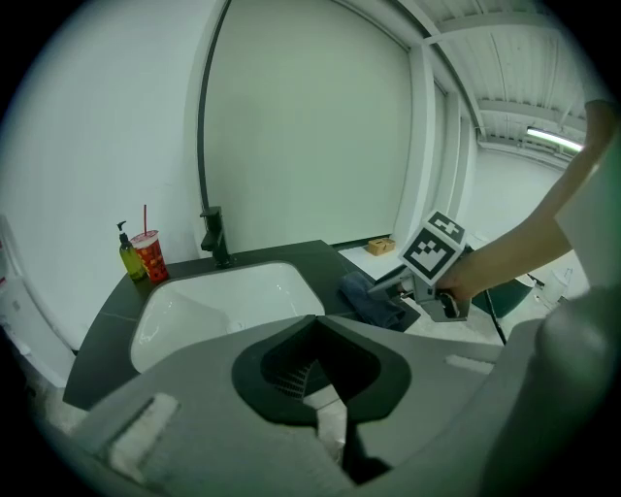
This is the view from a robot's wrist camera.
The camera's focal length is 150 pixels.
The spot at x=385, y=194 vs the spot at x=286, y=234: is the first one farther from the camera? Yes.
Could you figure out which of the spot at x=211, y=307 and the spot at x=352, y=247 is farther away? The spot at x=352, y=247.
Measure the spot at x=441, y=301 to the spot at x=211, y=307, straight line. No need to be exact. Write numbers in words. Fifty-four centimetres.
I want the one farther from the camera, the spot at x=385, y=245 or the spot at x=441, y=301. The spot at x=385, y=245.
